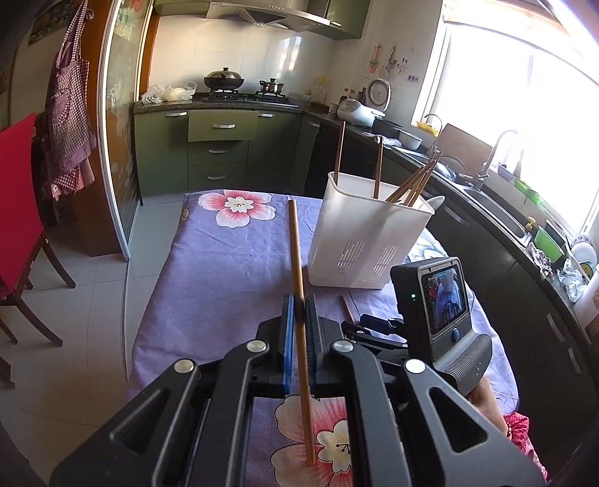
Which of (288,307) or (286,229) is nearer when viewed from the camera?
(288,307)

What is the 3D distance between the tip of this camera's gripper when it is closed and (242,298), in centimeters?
18.6

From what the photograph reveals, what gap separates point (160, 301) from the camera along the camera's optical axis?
0.260 metres

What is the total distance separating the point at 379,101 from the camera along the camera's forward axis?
1390 millimetres

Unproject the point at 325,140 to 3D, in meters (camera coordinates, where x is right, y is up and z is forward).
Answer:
(0.185, 0.698, 1.412)

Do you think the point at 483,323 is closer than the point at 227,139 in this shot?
Yes

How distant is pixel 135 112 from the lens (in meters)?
1.038

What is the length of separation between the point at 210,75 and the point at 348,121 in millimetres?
1099

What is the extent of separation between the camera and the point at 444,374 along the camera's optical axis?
0.123 meters

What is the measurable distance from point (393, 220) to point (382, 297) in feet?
0.467

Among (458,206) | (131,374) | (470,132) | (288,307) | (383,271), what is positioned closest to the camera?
(288,307)

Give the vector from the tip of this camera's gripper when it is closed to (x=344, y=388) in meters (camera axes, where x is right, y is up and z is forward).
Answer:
(0.017, -0.015, -0.063)

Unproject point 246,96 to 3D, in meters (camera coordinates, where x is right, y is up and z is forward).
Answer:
(-0.423, 1.224, 1.576)

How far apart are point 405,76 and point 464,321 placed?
6.121 ft

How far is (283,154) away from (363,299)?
5.518 feet

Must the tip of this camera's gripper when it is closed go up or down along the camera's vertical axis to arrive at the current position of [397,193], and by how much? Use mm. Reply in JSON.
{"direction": "up", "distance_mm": 95}

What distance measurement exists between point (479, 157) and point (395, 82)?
0.917 metres

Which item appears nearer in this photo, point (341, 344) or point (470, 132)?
point (341, 344)

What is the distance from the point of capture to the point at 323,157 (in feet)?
4.835

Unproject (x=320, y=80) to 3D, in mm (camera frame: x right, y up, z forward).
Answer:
(229, 1689, 1920)

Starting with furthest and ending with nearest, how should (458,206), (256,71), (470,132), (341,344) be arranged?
(256,71) > (470,132) > (458,206) > (341,344)

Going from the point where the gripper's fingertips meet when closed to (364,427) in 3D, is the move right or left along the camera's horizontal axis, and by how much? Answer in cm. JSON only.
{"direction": "right", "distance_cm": 1.7}

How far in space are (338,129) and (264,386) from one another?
4.748 ft

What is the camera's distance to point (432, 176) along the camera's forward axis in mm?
793

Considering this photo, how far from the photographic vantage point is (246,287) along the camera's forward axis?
313 mm

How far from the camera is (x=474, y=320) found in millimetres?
337

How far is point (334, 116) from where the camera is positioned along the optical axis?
5.087ft
